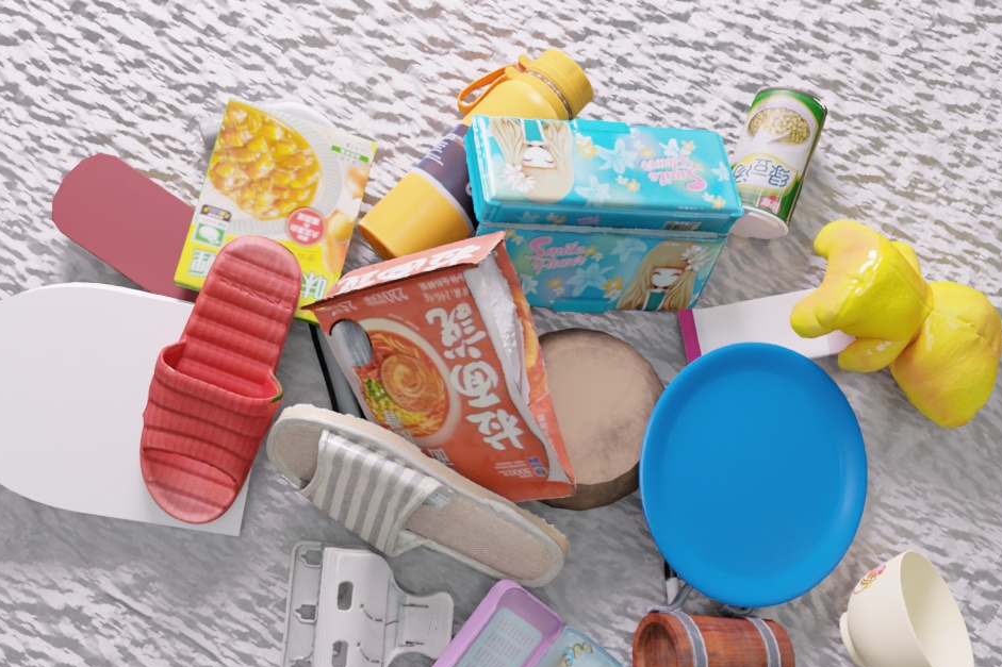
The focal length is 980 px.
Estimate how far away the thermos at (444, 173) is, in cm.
85.5
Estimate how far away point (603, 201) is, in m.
0.772
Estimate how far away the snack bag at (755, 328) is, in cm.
88.1
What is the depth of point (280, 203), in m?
0.823
